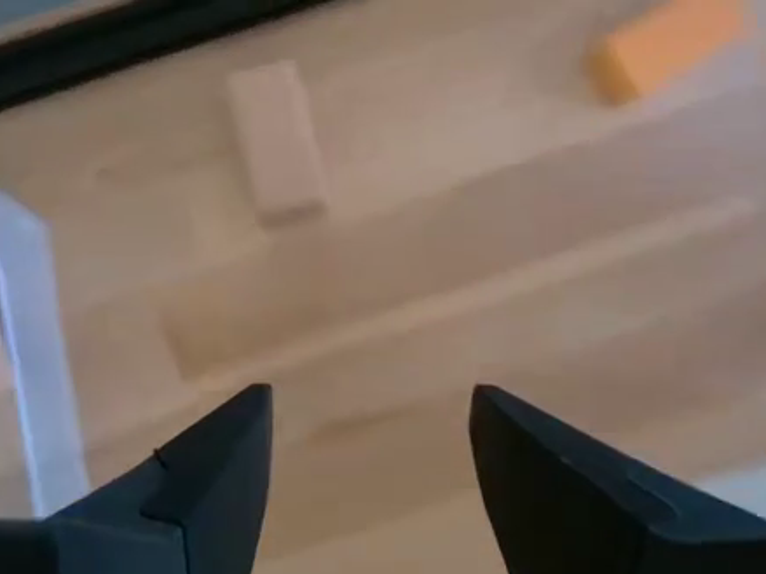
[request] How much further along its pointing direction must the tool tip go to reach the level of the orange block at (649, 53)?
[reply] Along the tool axis, the orange block at (649, 53) sits beyond the tool tip by 210 mm.
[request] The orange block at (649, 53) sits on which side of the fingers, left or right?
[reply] With respect to the fingers, the orange block at (649, 53) is located on the right.
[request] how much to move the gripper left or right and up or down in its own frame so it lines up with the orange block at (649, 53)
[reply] In the tool frame, pointing the fingers straight at the orange block at (649, 53) calls for a shift of 155 mm to the right and 85 mm up.
